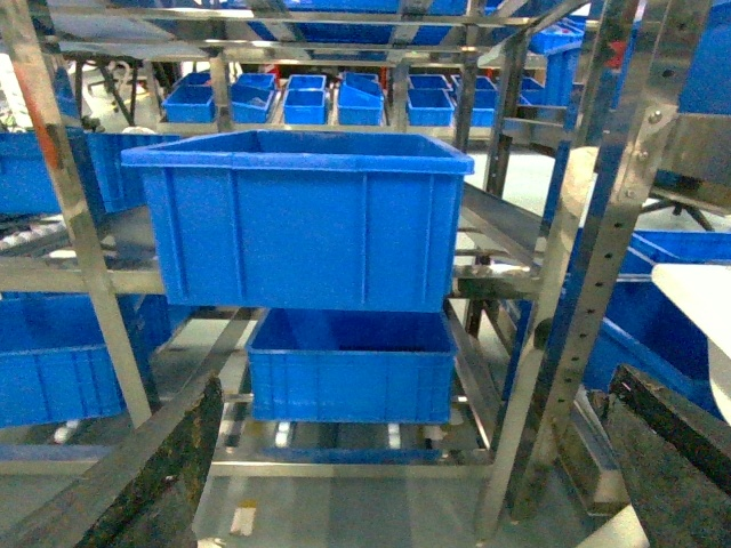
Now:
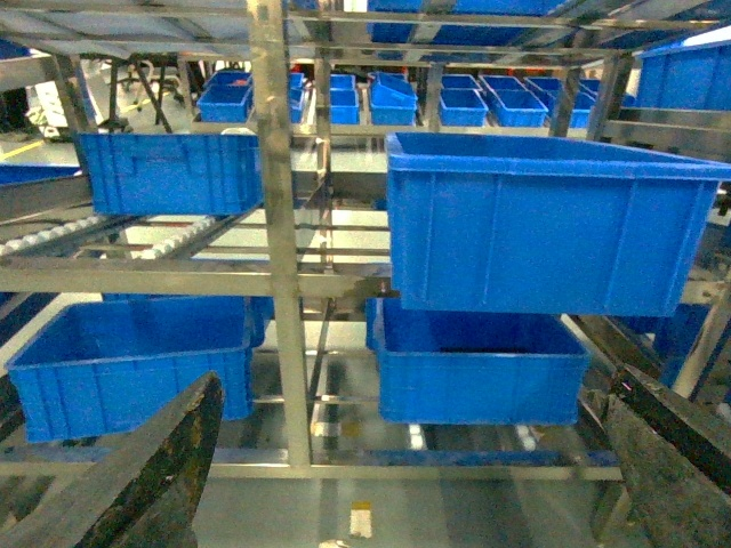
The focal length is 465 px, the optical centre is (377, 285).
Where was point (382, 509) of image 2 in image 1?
[267, 507]
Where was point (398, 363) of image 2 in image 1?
[262, 361]
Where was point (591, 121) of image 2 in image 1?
[494, 120]
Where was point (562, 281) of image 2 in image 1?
[318, 276]
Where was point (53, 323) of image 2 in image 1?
out of view
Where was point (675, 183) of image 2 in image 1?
[406, 177]
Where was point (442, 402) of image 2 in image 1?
[312, 399]
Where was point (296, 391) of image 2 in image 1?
[140, 385]
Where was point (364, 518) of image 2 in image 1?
[247, 516]
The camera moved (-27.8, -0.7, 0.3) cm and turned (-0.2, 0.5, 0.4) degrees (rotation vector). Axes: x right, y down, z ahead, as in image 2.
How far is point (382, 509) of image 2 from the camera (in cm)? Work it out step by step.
Match in image 1: (267, 507)
Lens distortion: small
Without the rotation = (267, 507) rotated by (0.2, -0.5, -0.4) degrees = (264, 506)
Parallax in x = 264 - 382 = -118 px
Pixels from centre = 264 - 377 = -113 px
Depth = (focal length * move right - pixels from centre * move ahead) / parallax = (465 * (-27.8) - (-113) * 0.3) / (-118) = (-12927 - (-33.9)) / (-118) = -12893.1 / (-118) = 109.3 cm
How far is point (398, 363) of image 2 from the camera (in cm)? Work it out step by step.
Match in image 1: (262, 361)
Lens distortion: small
Without the rotation = (262, 361) rotated by (0.2, -0.5, -0.4) degrees = (258, 360)
Parallax in x = 258 - 398 = -140 px
Pixels from centre = 258 - 377 = -119 px
Depth = (focal length * move right - pixels from centre * move ahead) / parallax = (465 * (-27.8) - (-119) * 0.3) / (-140) = (-12927 - (-35.7)) / (-140) = -12891.3 / (-140) = 92.1 cm
